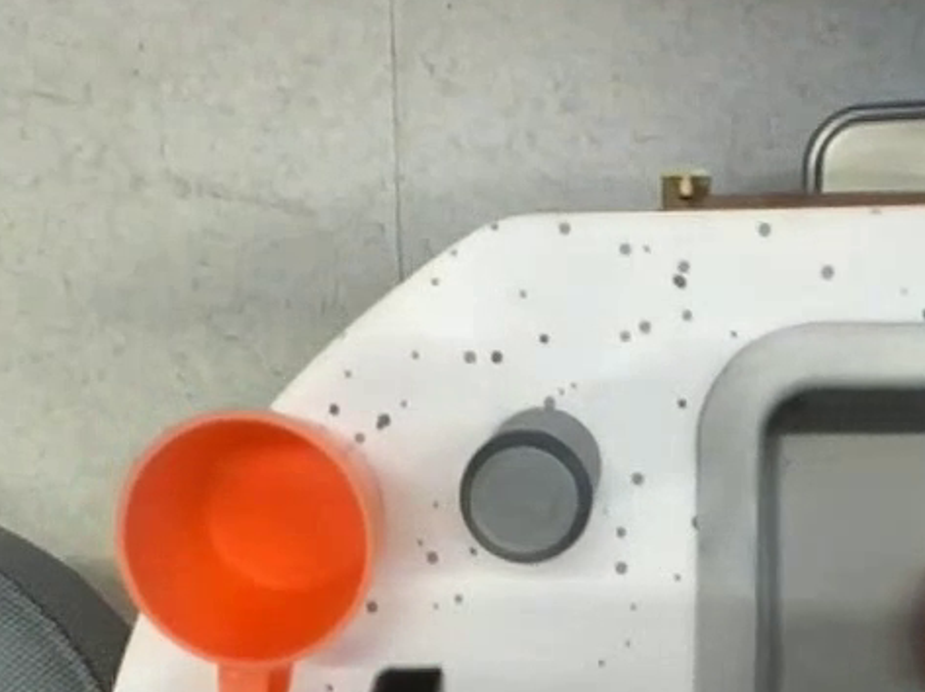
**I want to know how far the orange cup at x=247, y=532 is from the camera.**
Looks like 348 millimeters.

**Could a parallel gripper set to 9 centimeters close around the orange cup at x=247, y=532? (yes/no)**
Yes.

